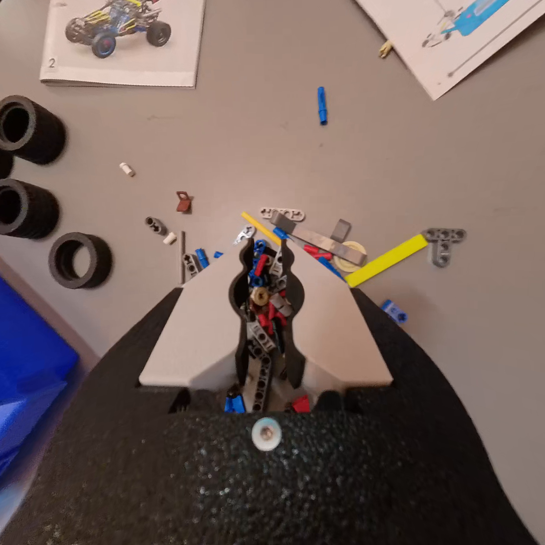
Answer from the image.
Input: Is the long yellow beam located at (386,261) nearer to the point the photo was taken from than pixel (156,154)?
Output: yes
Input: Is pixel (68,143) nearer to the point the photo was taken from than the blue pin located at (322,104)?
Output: no
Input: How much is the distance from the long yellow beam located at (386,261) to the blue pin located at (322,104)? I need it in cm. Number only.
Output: 11.4
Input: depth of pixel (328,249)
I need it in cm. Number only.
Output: 15.7
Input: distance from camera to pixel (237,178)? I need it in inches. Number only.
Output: 7.0
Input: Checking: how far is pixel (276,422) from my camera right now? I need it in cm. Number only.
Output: 5.3
